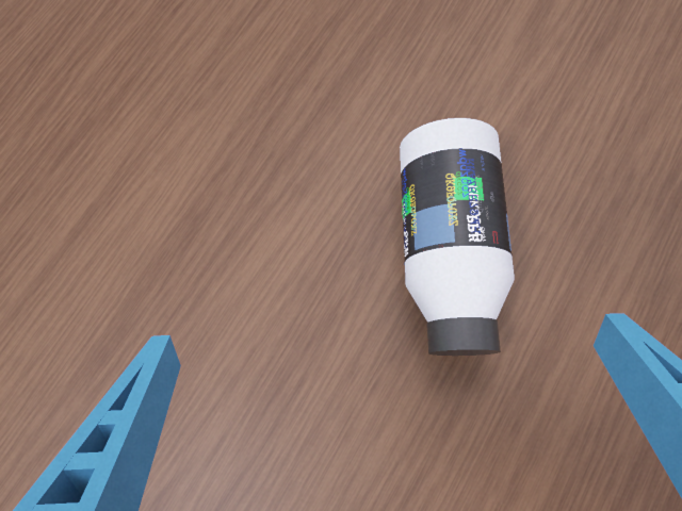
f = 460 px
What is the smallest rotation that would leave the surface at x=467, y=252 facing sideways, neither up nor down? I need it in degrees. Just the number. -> 87
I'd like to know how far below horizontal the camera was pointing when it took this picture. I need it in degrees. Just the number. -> 72
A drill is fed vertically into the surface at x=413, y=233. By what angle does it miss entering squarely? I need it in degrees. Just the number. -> 56
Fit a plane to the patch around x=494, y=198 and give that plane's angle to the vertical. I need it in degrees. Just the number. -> 48
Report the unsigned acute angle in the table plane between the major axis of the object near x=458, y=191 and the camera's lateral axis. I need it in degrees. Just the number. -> 90
